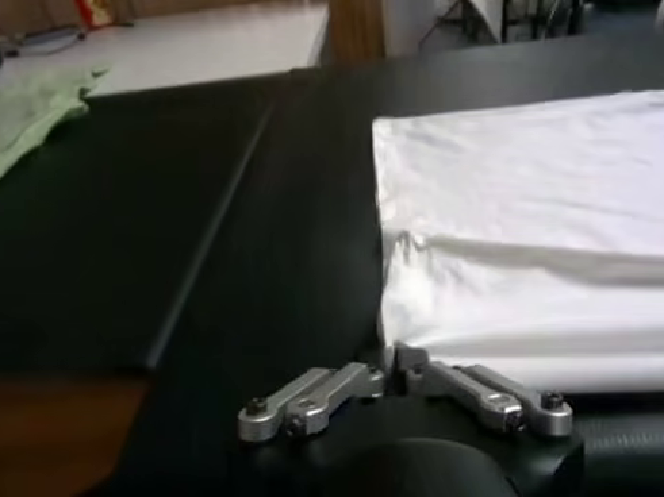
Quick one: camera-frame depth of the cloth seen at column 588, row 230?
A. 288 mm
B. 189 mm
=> A. 288 mm
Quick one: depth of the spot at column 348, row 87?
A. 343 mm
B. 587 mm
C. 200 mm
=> B. 587 mm
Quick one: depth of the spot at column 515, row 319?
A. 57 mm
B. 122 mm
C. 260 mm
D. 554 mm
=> C. 260 mm
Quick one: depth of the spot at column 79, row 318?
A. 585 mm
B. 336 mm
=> B. 336 mm
